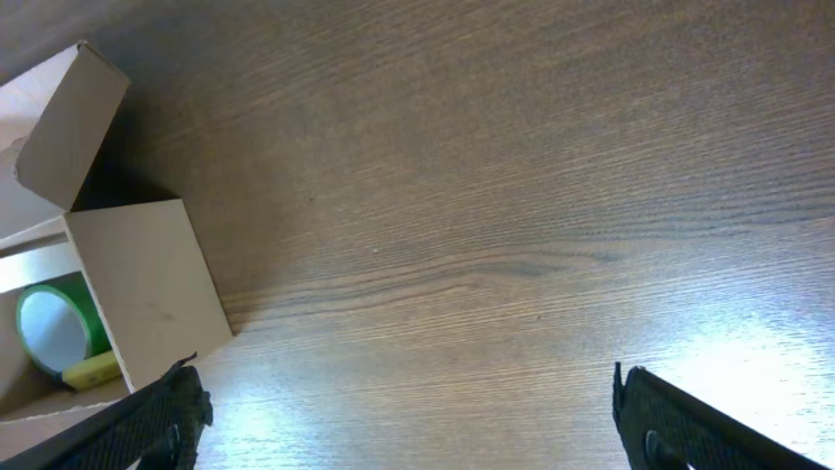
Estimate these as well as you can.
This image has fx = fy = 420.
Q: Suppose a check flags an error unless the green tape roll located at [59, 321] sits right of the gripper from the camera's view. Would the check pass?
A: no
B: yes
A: A: no
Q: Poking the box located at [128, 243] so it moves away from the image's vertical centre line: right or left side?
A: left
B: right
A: B: right
